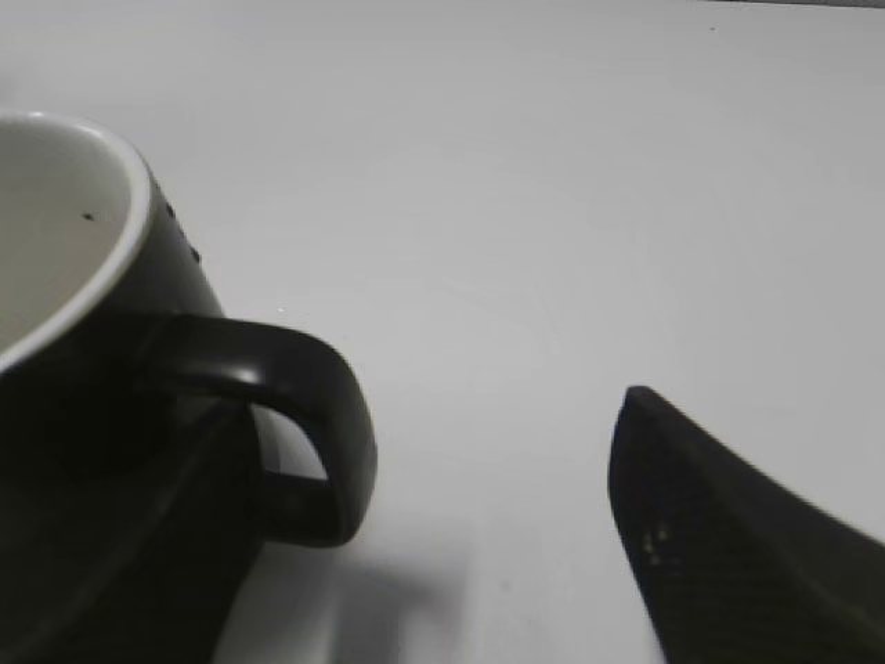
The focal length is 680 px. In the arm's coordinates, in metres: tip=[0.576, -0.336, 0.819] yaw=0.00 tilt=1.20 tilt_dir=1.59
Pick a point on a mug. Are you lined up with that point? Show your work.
Mug: pixel (120, 349)
Going straight down, the gripper lands at: (447, 548)
Error right in the image ≈ -0.043 m
Error up in the image ≈ -0.003 m
Image right, in the arm's axes = (cos(yaw), sin(yaw)) = (cos(0.00), sin(0.00)) = (1.000, 0.000)
Image up, in the arm's axes = (-sin(yaw), cos(yaw)) = (0.000, 1.000)
Move = error right · image right + error up · image up = -0.043 · (1.000, 0.000) + (-0.003) · (0.000, 1.000) = (-0.043, -0.003) m
Target = tip + move = (0.576, -0.336) + (-0.043, -0.003) = (0.533, -0.339) m
Length of the move = √((-0.043)² + (-0.003)²) = 0.043 m
Lined up (within 0.02 m)? 0.043 ≥ 0.02, so no
